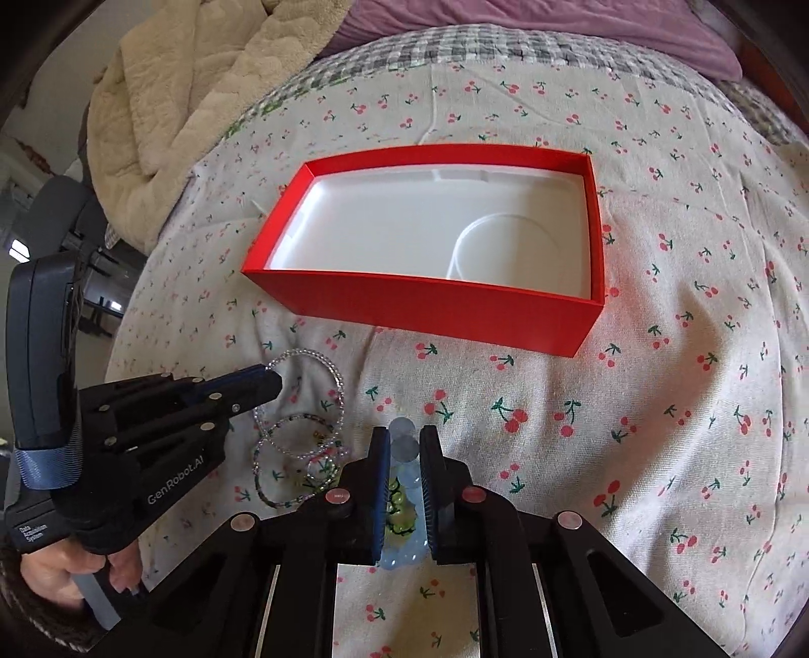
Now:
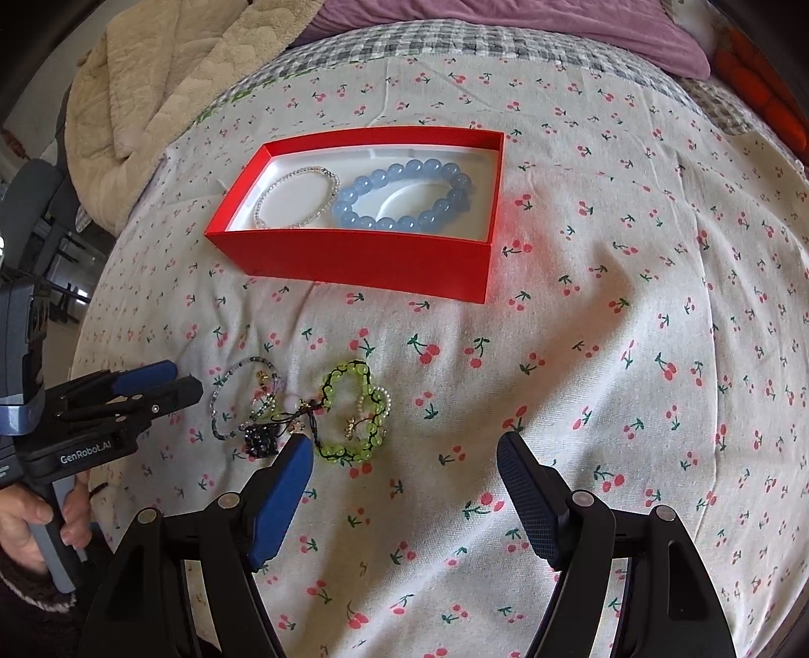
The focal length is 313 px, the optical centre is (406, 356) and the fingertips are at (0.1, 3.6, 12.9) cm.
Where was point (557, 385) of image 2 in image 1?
[650, 458]
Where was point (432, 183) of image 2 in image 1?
[512, 214]
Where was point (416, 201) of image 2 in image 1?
[495, 235]
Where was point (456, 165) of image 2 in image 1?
[539, 193]
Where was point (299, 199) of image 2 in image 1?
[352, 228]
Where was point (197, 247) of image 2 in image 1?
[233, 279]
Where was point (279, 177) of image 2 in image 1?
[325, 201]
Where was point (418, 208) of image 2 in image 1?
[498, 244]
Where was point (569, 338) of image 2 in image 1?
[660, 400]
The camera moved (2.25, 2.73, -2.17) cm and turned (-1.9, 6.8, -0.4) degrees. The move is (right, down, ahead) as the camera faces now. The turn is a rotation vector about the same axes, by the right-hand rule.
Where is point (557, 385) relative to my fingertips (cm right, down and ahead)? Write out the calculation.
In image 1: (650, 458)
Lens distortion: too large to triangulate
Depth by eye ≈ 13.5 cm
Right of the camera ≈ 7.1 cm
Down from the camera ≈ 1.4 cm
From the fingertips = (right, down, depth) - fingertips = (7.1, 1.4, 13.5) - (0.1, 3.6, 12.9) = (7.0, -2.2, 0.6) cm
Would closing now pinch that exact spot? no
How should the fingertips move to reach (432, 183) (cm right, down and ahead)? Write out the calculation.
In image 1: (512, 214)
Lens distortion: too large to triangulate
Depth by eye ≈ 16.4 cm
Right of the camera ≈ 1.5 cm
Down from the camera ≈ -10.2 cm
From the fingertips = (right, down, depth) - fingertips = (1.5, -10.2, 16.4) - (0.1, 3.6, 12.9) = (1.4, -13.8, 3.5) cm
Would closing now pinch that exact spot? no
